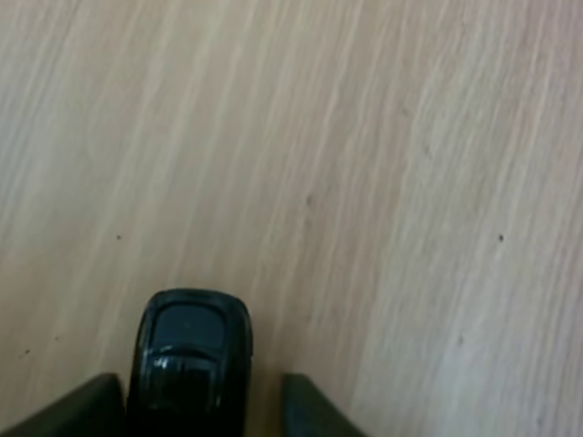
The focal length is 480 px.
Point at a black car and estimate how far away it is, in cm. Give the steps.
Location: (185, 359)
Opposite edges: (127, 414), (242, 427)
Apparent size = √((242 − 127)² + (427 − 414)²) = 116 px
True size ≈ 2.6 cm
Distance from the camera = focal length × true size / apparent size = 480 × 2.6 / 116 = 10.8 cm
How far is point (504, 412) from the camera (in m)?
0.12
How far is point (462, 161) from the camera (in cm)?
13.4
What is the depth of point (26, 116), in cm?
14.0
